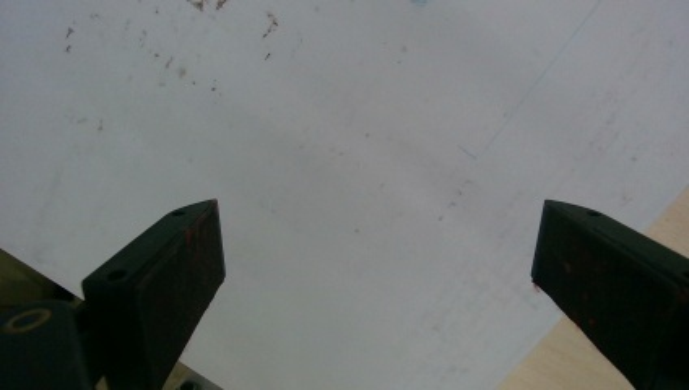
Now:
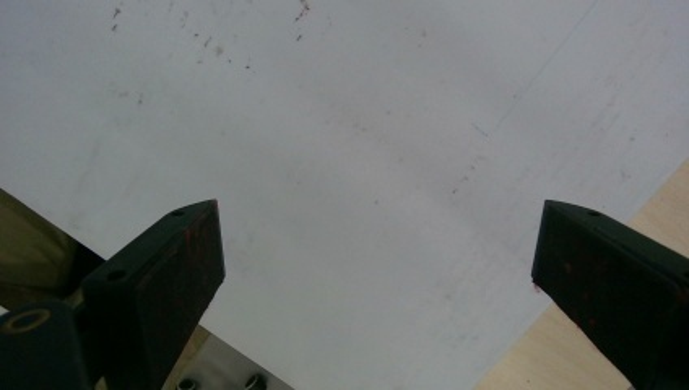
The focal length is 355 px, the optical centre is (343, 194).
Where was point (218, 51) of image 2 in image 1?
[181, 72]
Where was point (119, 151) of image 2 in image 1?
[81, 181]
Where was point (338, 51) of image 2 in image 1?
[311, 69]
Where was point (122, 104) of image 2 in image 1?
[81, 131]
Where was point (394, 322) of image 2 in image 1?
[379, 355]
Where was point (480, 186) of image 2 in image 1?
[468, 212]
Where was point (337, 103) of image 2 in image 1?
[311, 126]
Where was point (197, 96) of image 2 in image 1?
[161, 121]
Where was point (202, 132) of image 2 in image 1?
[168, 159]
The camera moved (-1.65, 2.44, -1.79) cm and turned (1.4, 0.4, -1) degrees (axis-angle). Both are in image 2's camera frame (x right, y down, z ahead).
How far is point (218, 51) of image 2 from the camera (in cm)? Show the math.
Same point in image 1: (181, 72)
Lens distortion: small
Corrected for the turn = (181, 72) rotated by (-1.4, -0.4, 1) degrees = (181, 78)
Parallax in x = 181 - 218 = -37 px
Pixels from centre = 181 - 343 = -162 px
Depth = (focal length * move right - pixels from centre * move ahead) / parallax = (355 * (-1.65) - (-162) * (-1.79)) / (-37) = (-585.75 - 289.98) / (-37) = -875.73 / (-37) = 23.7 cm
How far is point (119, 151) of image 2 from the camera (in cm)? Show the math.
Same point in image 1: (81, 181)
Lens distortion: small
Corrected for the turn = (81, 181) rotated by (-1.4, -0.4, 1) degrees = (78, 185)
Parallax in x = 78 - 119 = -41 px
Pixels from centre = 78 - 343 = -265 px
Depth = (focal length * move right - pixels from centre * move ahead) / parallax = (355 * (-1.65) - (-265) * (-1.79)) / (-41) = (-585.75 - 474.35) / (-41) = -1060.1 / (-41) = 25.9 cm
